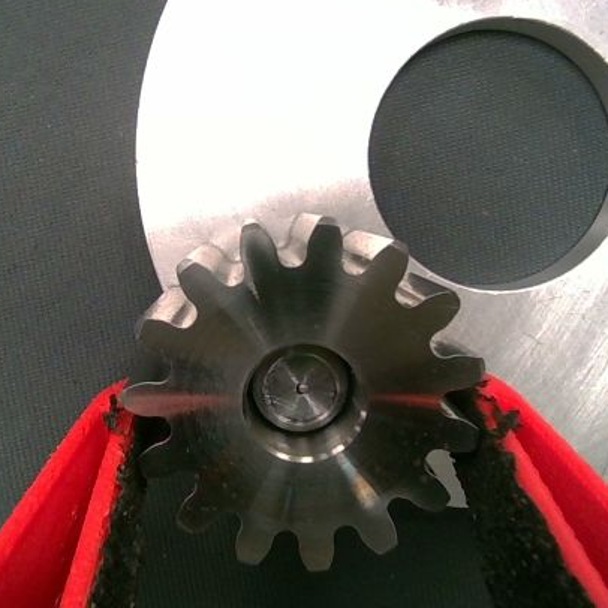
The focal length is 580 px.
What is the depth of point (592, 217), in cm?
11.3
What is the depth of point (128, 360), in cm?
11.5
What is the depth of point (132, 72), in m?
0.110
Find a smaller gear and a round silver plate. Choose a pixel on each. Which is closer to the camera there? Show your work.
Smaller gear: at (307, 445), depth ≈ 8.0 cm
Round silver plate: at (258, 114), depth ≈ 10.4 cm
Comparison: 8.0 < 10.4
Closer to the camera: smaller gear
